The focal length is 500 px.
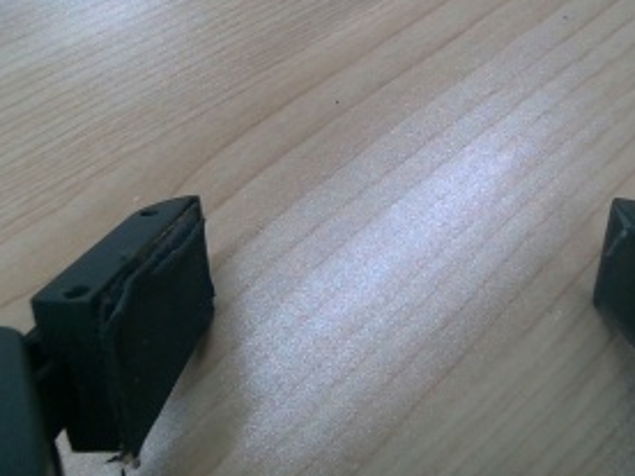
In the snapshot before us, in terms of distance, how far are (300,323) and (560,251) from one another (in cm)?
5.9

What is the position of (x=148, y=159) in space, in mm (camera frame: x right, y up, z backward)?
(-39, 19, -122)

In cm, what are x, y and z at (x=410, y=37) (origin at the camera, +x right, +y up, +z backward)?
(2.6, 5.4, -13.3)

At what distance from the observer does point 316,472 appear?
0.092 m

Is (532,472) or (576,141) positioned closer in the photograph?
(532,472)

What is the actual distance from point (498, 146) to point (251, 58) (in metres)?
0.068

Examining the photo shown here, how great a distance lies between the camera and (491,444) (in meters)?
0.091

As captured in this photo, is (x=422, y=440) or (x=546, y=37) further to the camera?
(x=546, y=37)

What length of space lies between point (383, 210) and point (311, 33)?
0.187 feet

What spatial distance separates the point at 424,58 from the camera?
0.425ft

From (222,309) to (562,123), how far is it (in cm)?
9.3

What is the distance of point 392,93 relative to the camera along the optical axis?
0.126 m

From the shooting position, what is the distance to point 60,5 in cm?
14.5

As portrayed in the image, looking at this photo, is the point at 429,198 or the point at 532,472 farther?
the point at 429,198

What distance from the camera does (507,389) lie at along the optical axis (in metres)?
0.095

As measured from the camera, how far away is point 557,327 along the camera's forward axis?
9.9cm

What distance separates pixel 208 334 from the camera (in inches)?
4.10

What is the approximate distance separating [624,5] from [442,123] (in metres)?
0.069

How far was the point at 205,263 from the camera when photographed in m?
0.082

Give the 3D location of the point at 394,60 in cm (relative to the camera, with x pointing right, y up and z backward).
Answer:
(2.1, 4.7, -13.0)

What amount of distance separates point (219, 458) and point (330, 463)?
0.067 feet
